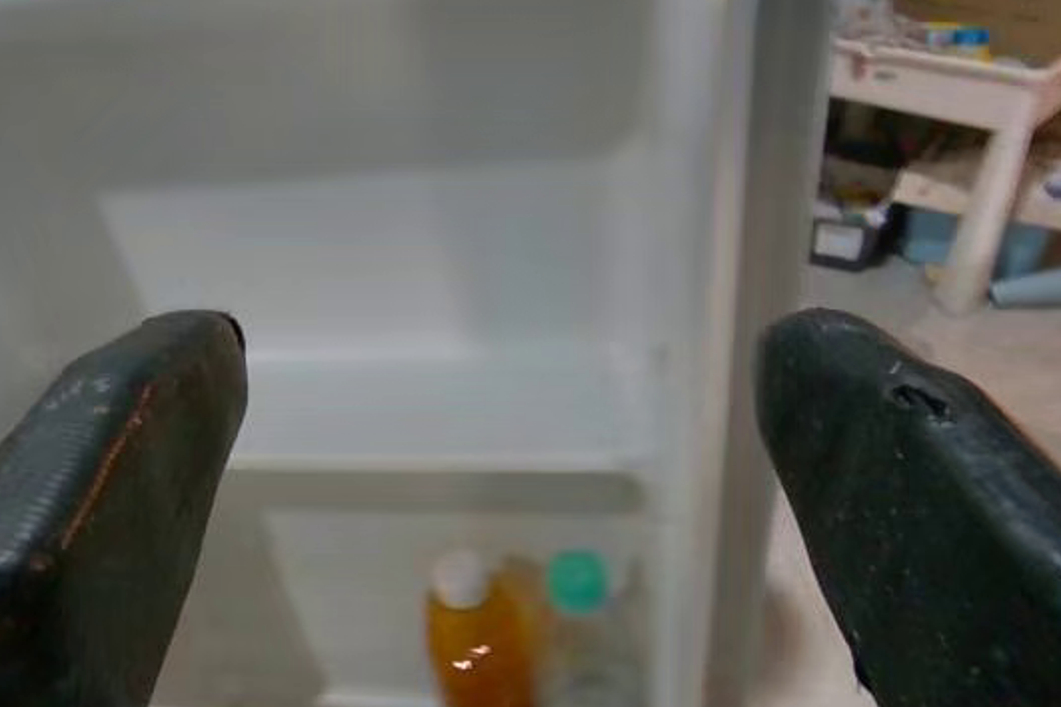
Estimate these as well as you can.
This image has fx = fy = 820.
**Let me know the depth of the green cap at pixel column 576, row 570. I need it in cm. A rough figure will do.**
Roughly 44 cm.

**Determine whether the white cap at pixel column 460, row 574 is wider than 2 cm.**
Yes

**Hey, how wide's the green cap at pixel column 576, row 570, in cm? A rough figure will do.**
Around 3 cm across.

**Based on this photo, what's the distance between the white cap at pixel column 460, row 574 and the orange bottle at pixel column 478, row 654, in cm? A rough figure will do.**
~5 cm

